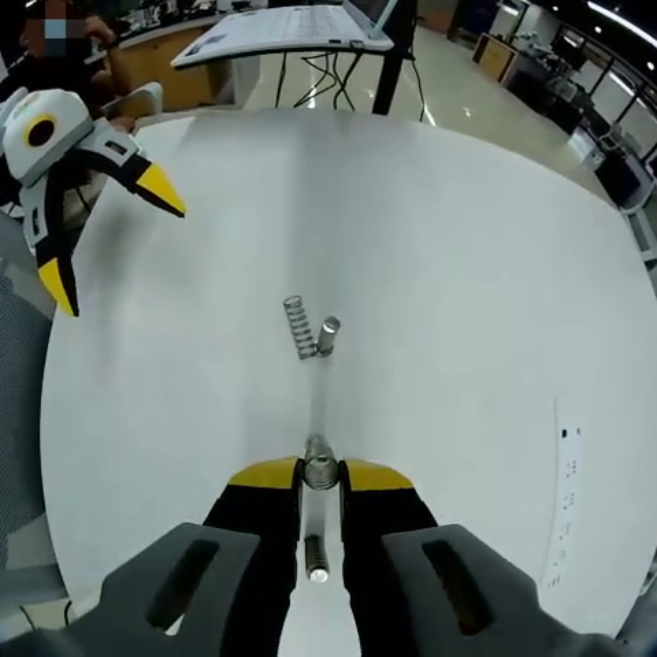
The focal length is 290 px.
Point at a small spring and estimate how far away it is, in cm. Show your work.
Location: (293, 307)
Endpoints: (290, 298), (309, 356)
Size in pixels = sqrt((309 - 290)^2 + (356 - 298)^2) = 61 px
Physical size: about 5.2 cm
Depth = focal length * physical size / size in pixels = 290 * 5.2 / 61 = 24.7 cm
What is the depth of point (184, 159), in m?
0.302
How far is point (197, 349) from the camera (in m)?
0.230
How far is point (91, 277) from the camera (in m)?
0.244
